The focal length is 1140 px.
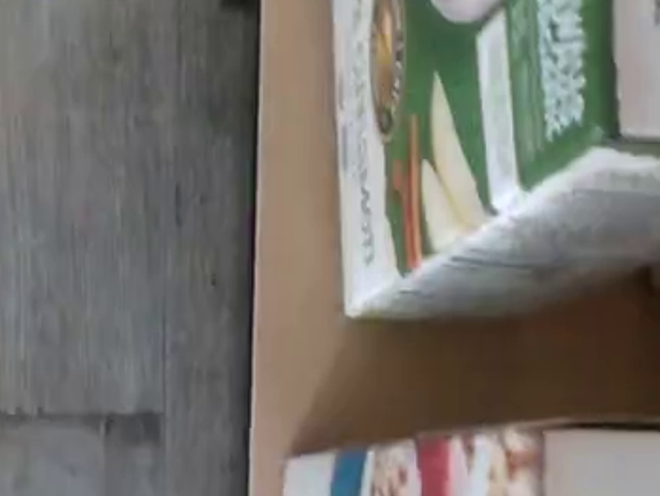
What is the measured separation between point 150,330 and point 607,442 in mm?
296

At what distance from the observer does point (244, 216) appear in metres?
0.467

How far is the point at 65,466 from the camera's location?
1.423 ft

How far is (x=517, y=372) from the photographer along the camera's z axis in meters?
0.386

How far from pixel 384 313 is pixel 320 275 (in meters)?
0.031

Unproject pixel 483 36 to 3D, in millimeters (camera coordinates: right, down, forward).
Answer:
(32, -44, 240)

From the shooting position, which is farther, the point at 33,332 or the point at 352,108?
the point at 33,332

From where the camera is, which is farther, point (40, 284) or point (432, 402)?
point (40, 284)

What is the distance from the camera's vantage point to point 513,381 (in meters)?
0.385

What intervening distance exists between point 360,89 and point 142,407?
166mm

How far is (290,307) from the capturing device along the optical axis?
0.381 metres

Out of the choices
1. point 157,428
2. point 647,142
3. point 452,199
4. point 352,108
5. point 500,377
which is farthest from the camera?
point 157,428

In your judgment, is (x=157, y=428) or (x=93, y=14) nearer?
(x=157, y=428)

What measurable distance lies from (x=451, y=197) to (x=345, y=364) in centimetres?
13.0

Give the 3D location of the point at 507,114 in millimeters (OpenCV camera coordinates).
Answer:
(35, -26, 227)

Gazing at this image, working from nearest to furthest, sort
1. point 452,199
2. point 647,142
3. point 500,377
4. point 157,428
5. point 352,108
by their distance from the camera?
point 647,142 < point 452,199 < point 352,108 < point 500,377 < point 157,428

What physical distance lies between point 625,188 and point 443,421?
0.593 ft

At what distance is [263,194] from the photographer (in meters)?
0.389

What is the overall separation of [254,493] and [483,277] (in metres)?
0.118

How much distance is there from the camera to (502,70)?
22.9 centimetres

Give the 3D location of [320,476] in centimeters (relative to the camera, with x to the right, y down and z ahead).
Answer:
(-0.3, 6.2, 30.7)

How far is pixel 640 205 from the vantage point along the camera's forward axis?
225 millimetres

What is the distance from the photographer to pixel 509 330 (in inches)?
15.33
